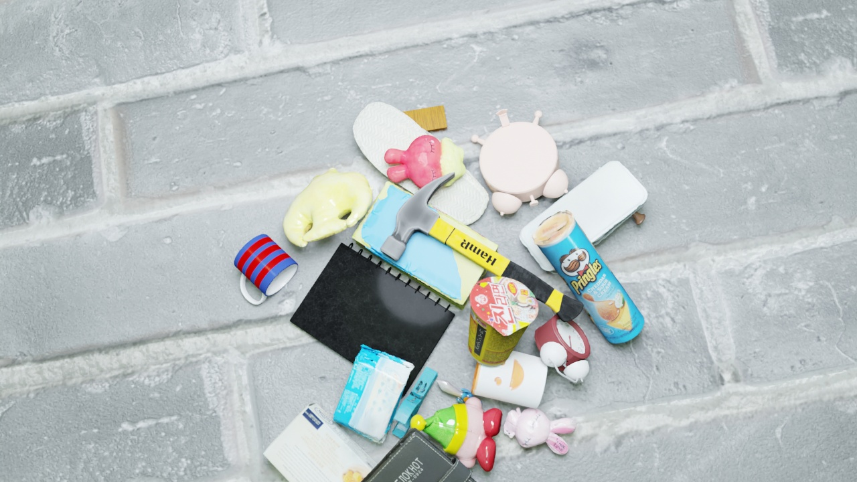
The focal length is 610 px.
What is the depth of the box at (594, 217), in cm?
100.7
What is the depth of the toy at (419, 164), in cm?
101.6
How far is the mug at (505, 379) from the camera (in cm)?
97.4
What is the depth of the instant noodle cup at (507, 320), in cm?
91.9
